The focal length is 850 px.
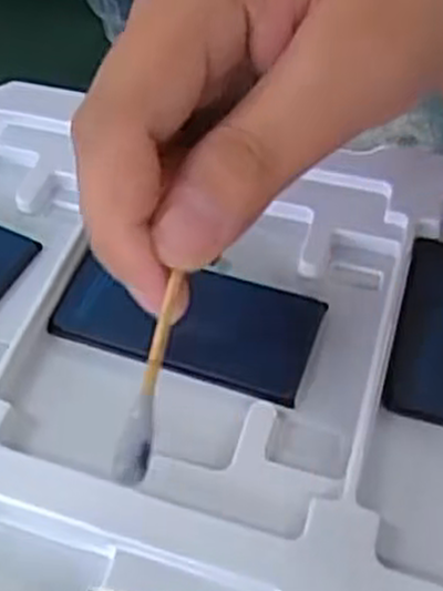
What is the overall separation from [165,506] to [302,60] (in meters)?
0.11

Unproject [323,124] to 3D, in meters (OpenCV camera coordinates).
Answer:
(0.022, -0.036, 0.178)

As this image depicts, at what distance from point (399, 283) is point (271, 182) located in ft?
0.30

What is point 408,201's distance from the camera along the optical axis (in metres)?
0.27

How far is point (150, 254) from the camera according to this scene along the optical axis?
17.8cm

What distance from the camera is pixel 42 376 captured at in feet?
0.84

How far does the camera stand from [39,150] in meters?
0.30

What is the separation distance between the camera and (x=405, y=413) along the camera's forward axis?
0.786ft

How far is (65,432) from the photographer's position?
246 millimetres

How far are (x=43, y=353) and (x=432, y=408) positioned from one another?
4.43 inches

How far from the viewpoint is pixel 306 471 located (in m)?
0.23

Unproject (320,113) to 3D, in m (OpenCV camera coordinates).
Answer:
(0.021, -0.038, 0.176)

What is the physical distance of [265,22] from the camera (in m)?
0.18

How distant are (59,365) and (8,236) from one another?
51 mm

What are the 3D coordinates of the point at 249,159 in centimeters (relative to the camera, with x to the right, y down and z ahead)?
(0.6, -2.9, 17.7)

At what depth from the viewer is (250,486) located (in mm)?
225

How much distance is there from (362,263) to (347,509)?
0.08 meters
